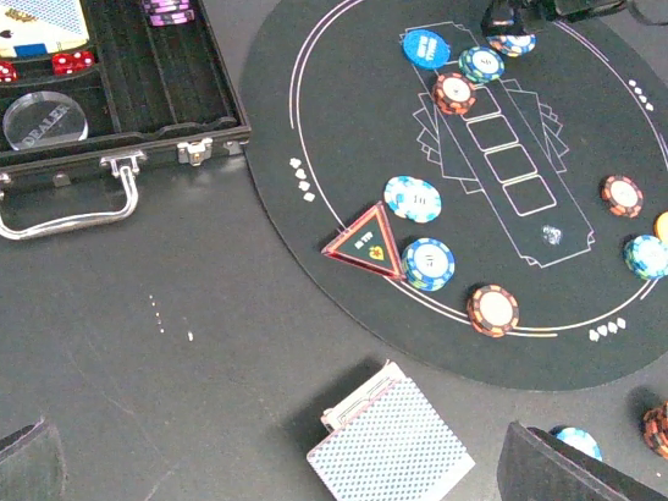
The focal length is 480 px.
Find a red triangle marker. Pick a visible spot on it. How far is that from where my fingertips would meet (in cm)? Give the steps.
Where the fingertips would meet: pixel (281, 452), depth ≈ 9.6 cm
Red triangle marker: pixel (365, 246), depth ≈ 38.6 cm
Forward = object depth − fingertip depth = 38.6 − 9.6 = 29.0 cm
Right of the fingertips ≈ 6.9 cm
Down from the fingertips ≈ -6.5 cm
Total distance = √(forward² + right² + down²) = √(29.0² + 6.9² + (-6.5)²) = 30.5 cm
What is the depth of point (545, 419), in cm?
36.8
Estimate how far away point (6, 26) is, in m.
0.382
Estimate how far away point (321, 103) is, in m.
0.435
